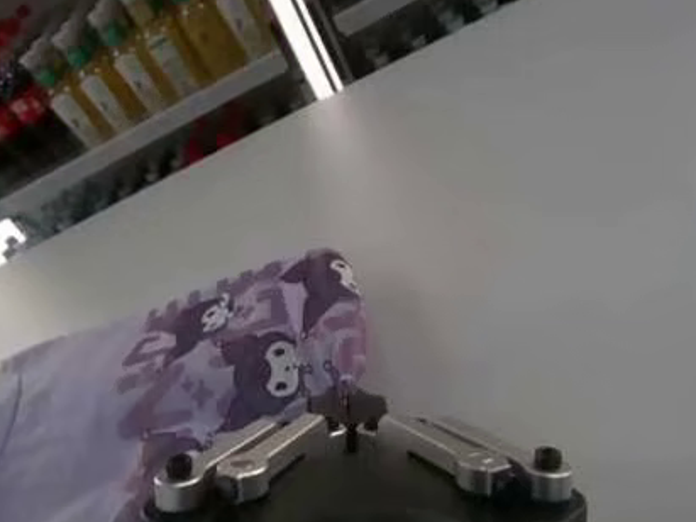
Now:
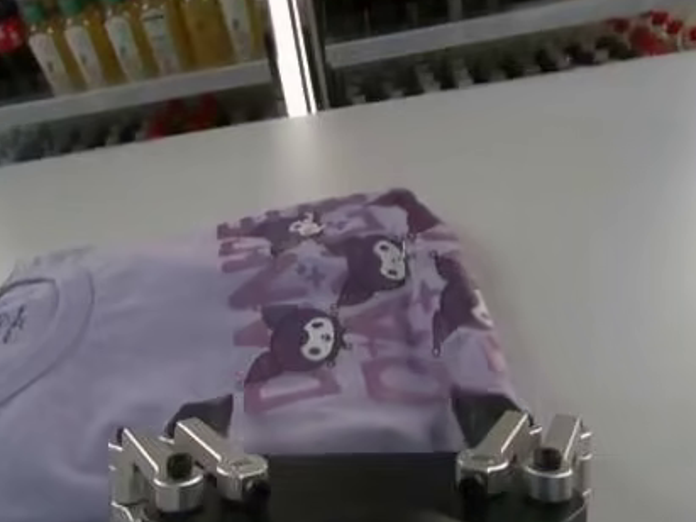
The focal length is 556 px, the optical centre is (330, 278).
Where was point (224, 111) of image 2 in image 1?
[251, 113]
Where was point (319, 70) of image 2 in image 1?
[333, 42]
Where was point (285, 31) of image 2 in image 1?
[289, 13]
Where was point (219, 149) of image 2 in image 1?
[260, 155]
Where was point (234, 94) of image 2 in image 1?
[256, 93]
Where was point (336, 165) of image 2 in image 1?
[388, 134]
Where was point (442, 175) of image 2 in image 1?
[512, 109]
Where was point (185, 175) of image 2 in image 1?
[233, 192]
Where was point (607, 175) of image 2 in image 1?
out of view
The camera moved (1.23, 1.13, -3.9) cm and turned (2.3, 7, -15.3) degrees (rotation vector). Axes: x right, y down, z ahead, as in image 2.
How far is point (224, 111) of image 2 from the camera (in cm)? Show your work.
In image 1: (251, 113)
Lens distortion: small
Without the rotation = (251, 113) rotated by (-2.3, -7, 15.3) degrees = (227, 110)
Shift in x = 227 − 224 = 3 px, too small to triangulate
Depth by eye ≈ 126.1 cm
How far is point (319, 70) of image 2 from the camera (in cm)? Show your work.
In image 1: (333, 42)
Lens distortion: small
Without the rotation = (333, 42) rotated by (-2.3, -7, 15.3) degrees = (325, 68)
Shift in x = 325 − 319 = 6 px, too small to triangulate
Depth by eye ≈ 98.3 cm
